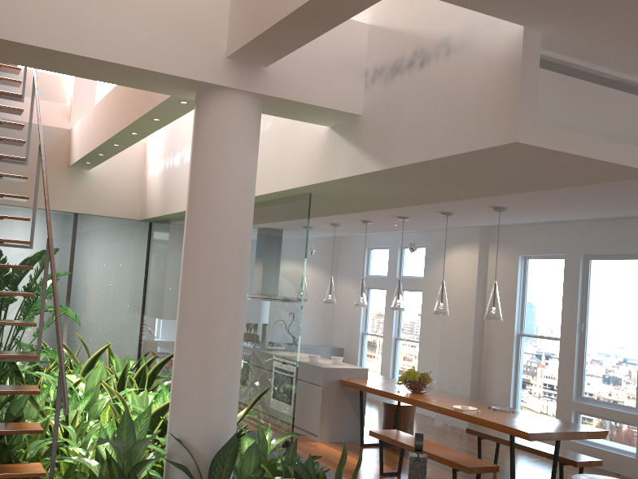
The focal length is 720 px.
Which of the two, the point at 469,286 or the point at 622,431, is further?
the point at 469,286

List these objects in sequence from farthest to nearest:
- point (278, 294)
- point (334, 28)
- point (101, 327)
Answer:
1. point (101, 327)
2. point (278, 294)
3. point (334, 28)

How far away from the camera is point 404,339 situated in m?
11.3

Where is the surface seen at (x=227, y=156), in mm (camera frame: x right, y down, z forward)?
(-430, -387, 3385)

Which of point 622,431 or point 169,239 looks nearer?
point 169,239

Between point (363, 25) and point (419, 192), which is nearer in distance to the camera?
point (363, 25)

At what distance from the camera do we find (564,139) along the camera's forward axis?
2841 millimetres

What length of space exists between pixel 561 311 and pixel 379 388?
253 cm

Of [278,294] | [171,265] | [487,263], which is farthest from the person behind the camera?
[487,263]

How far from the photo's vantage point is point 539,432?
18.5 feet

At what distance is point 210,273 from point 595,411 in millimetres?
6094

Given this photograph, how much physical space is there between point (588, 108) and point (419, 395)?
470 cm

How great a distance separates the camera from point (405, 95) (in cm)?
340

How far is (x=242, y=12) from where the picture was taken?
10.6 feet

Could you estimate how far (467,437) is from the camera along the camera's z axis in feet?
29.6

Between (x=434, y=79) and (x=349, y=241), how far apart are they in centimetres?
976

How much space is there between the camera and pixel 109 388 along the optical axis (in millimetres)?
5090

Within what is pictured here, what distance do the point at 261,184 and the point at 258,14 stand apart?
1803mm

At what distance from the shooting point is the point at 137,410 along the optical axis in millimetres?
4853

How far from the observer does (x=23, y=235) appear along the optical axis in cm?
699

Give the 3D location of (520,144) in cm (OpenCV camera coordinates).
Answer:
(76, -36, 276)

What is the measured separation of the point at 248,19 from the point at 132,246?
476cm

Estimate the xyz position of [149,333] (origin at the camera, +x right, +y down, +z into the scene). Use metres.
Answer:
(-1.72, 0.95, 7.25)
